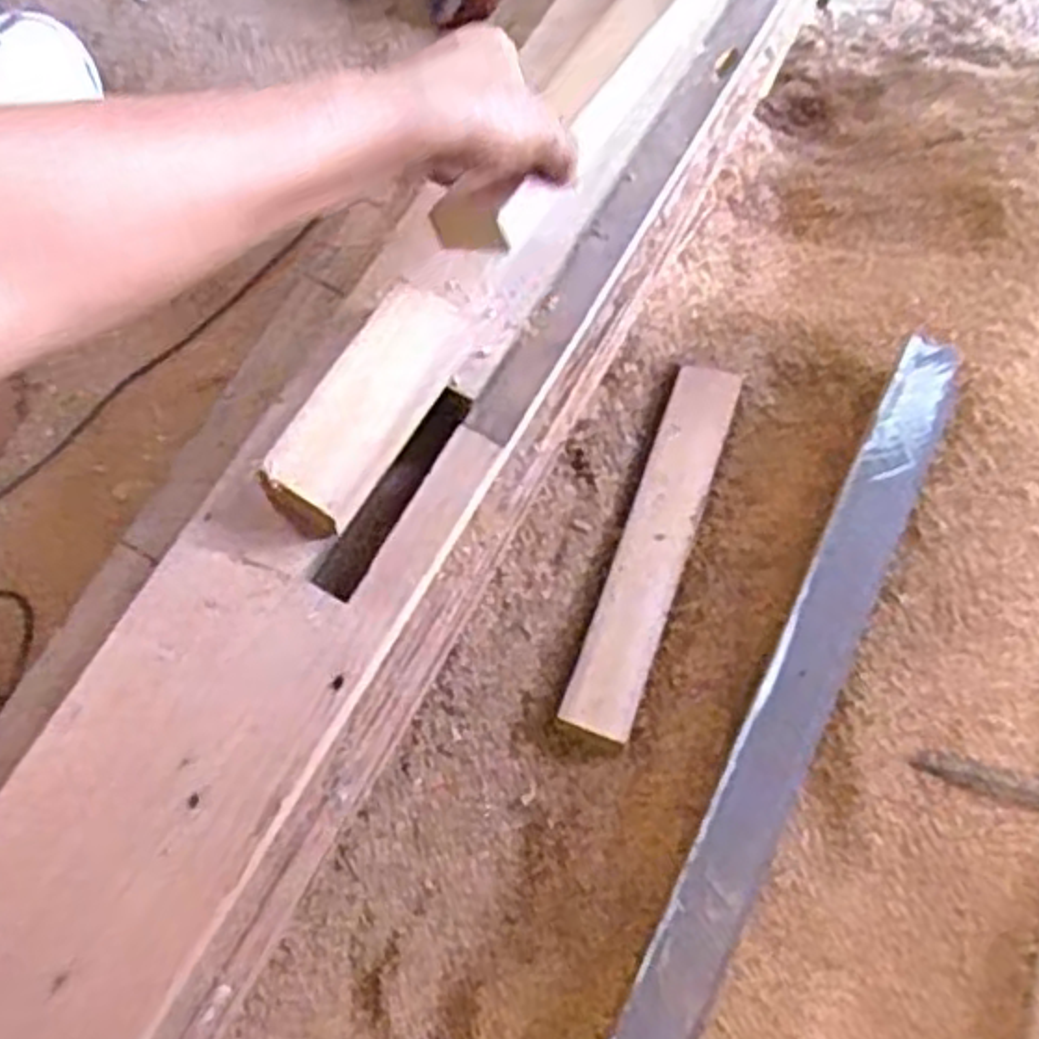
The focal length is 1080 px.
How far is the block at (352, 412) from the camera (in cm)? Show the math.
Endpoints: (446, 298), (287, 519)
True size: about 15.2 cm
Size in the image = sqrt((446 - 287)^2 + (519 - 298)^2) = 272 px
Distance from the camera = focal length * true size / size in the image = 1080 * 15.2 / 272 = 60.4 cm
